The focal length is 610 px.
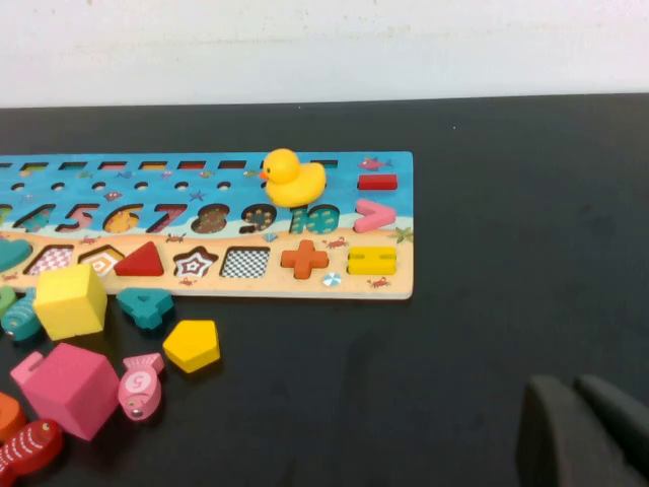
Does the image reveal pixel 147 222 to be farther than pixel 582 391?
Yes

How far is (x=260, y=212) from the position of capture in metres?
0.451

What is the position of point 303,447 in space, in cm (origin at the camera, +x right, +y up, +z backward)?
(-0.6, -9.7, -30.3)

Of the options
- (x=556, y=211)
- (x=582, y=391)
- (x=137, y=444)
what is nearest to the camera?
(x=582, y=391)

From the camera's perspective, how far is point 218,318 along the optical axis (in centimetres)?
37.3

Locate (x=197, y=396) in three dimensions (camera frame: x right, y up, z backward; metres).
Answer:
(-0.064, -0.079, -0.331)

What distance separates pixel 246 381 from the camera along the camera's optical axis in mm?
336

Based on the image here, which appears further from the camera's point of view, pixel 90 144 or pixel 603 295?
pixel 90 144

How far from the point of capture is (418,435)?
30.3 cm

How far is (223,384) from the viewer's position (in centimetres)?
33.6

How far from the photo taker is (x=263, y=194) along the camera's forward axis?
1.539 ft

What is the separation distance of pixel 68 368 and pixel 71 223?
0.185 meters

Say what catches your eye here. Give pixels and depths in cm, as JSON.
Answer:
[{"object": "board", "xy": [203, 289], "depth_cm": 39.4}, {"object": "pentagon", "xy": [193, 345], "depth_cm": 34.6}]

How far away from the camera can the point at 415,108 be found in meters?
0.570

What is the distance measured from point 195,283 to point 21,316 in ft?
0.345

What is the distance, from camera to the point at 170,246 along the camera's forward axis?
0.428m

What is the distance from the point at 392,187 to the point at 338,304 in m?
0.127

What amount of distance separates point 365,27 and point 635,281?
341mm
